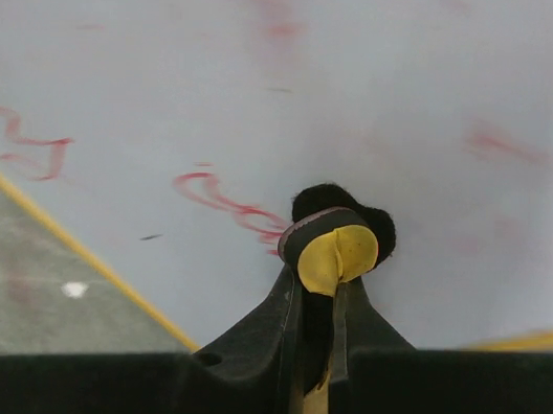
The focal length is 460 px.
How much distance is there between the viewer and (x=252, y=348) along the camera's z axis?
84 millimetres

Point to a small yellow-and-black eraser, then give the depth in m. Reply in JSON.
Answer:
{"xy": [336, 250], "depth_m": 0.123}

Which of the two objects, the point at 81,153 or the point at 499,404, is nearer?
the point at 499,404

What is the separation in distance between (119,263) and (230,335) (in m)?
0.168

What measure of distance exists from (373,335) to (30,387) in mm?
65

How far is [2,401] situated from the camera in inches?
1.42

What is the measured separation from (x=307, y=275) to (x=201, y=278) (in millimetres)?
140

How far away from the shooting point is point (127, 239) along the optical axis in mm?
244

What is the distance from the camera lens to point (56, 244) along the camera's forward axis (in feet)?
0.790

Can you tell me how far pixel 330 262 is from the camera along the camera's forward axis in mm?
122

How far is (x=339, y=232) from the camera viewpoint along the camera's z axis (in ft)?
0.406

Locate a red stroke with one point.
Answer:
(224, 202)

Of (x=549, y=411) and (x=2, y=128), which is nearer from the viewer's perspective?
(x=549, y=411)

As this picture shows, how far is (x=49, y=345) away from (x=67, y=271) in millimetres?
41

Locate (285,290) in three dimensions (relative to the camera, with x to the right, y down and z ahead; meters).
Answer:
(0.003, 0.022, 0.122)

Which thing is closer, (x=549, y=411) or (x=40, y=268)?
(x=549, y=411)

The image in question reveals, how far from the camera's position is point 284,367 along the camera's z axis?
9.0 centimetres

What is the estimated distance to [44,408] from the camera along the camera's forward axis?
0.035m

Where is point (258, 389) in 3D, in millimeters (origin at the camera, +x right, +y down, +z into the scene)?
(-2, 26, 66)
